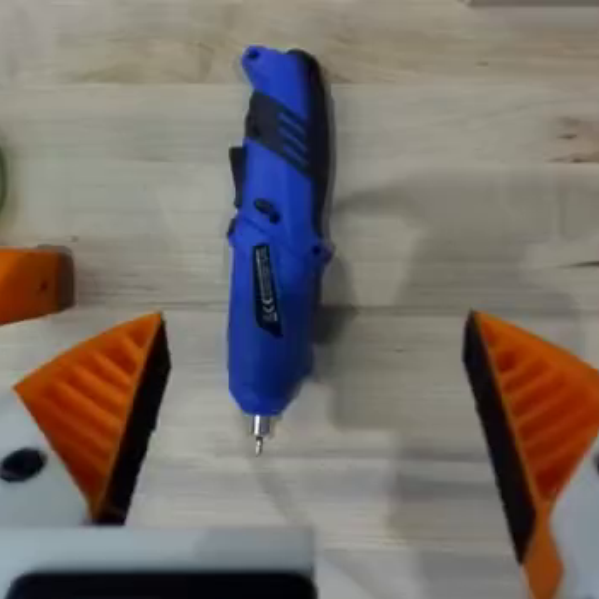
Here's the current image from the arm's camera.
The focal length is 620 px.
> What's the end-to-end length of the blue screwdriver at column 280, row 222? A rough figure will do.
20cm
> Looking at the picture, what's the actual width of the blue screwdriver at column 280, row 222? A rough figure will do.
6cm
